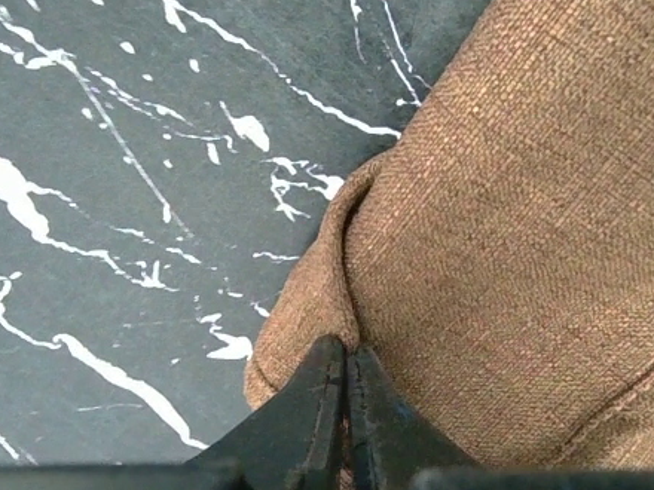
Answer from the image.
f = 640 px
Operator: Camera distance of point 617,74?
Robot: I'd estimate 4.4 inches.
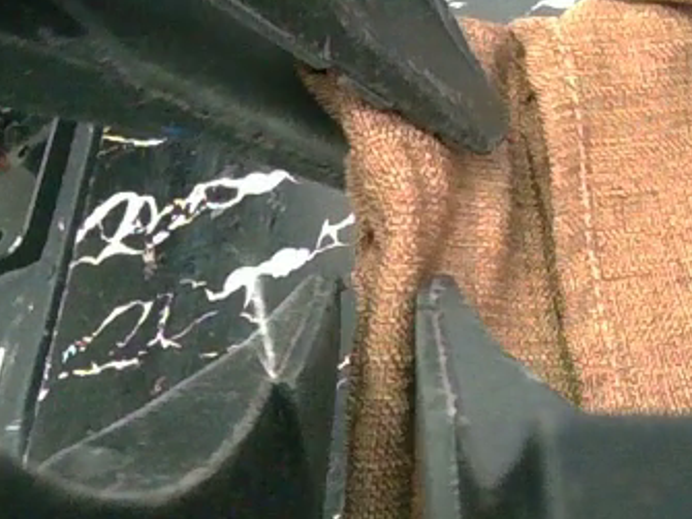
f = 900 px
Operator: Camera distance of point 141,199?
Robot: I'd estimate 12.0 inches.
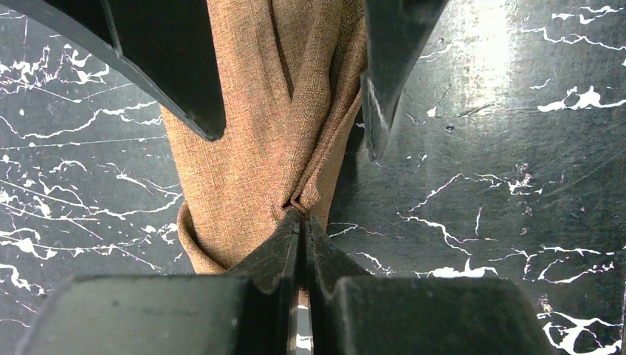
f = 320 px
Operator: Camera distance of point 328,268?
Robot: I'd estimate 3.2 inches.
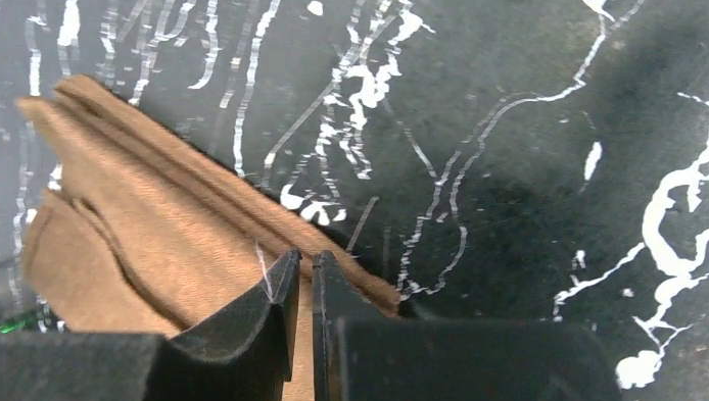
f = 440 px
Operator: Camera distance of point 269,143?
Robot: I'd estimate 7.1 inches.
